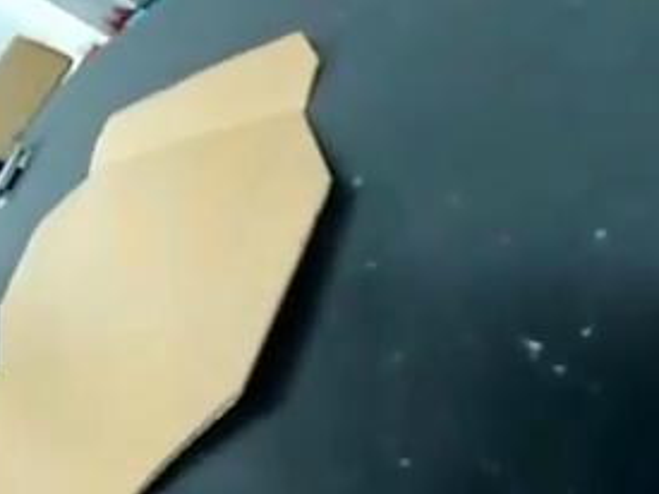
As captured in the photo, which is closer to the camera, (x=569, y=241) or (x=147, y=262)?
(x=569, y=241)

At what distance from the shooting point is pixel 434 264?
109 mm

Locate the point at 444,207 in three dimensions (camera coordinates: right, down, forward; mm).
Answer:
(27, -10, 116)

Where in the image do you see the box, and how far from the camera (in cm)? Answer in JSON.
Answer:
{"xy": [132, 322], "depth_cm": 16.8}

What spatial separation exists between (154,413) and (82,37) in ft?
12.176

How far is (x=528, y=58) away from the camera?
124 mm

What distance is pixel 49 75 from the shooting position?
117.5cm

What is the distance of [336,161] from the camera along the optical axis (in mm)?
148

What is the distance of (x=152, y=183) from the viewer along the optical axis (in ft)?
0.722

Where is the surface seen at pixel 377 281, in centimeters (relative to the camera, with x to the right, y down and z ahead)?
(1.1, 0.8, 11.7)

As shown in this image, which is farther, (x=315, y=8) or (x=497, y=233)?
(x=315, y=8)

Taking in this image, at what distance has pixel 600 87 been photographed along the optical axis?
0.349 ft

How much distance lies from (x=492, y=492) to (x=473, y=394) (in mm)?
19

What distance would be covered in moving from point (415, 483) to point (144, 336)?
0.108m

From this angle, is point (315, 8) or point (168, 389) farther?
point (315, 8)

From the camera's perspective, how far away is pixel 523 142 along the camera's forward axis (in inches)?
4.40

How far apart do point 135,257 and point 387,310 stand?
123mm

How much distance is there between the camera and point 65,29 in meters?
2.988
